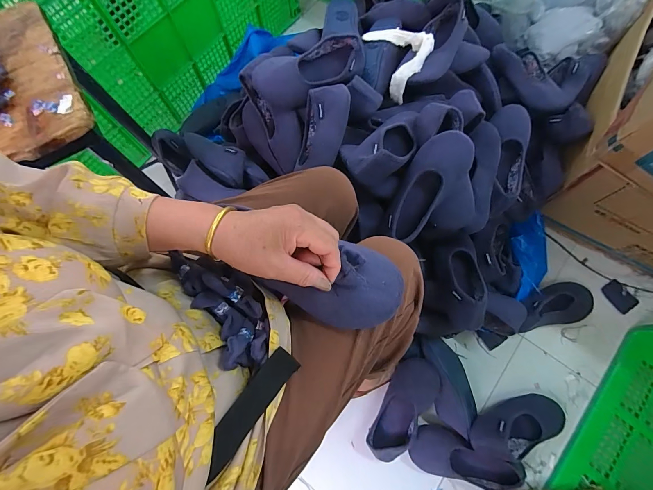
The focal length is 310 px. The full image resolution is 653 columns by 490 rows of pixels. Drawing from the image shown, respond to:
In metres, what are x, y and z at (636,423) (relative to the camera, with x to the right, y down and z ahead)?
(0.744, 0.427, 0.737)

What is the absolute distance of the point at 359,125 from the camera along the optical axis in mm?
660

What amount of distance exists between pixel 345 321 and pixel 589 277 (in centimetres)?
88.5

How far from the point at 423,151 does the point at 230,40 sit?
83.9cm

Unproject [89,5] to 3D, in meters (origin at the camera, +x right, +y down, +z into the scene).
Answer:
(-0.534, -0.538, 0.691)

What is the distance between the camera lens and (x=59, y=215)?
25.6 cm

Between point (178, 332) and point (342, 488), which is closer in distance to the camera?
point (178, 332)

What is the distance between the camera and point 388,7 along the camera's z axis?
0.754 m

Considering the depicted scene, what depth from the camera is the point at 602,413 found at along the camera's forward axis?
0.753 meters

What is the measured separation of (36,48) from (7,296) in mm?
526

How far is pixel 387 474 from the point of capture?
723 mm

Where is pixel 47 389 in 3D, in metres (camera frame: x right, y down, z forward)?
(-0.147, 0.076, 0.161)

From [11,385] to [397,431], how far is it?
74.3 cm

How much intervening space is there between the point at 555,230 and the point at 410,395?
2.130 ft

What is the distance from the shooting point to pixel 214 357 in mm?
310

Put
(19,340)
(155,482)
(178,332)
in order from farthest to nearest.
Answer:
1. (178,332)
2. (155,482)
3. (19,340)

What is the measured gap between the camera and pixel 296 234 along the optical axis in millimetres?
276

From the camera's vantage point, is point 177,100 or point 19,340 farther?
point 177,100

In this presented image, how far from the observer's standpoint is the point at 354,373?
0.360 metres

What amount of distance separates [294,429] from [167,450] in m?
0.166

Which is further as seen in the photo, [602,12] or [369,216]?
[602,12]

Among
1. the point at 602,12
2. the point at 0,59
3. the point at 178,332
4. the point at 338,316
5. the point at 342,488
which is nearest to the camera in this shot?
the point at 178,332

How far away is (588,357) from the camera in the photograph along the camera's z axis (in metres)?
0.794
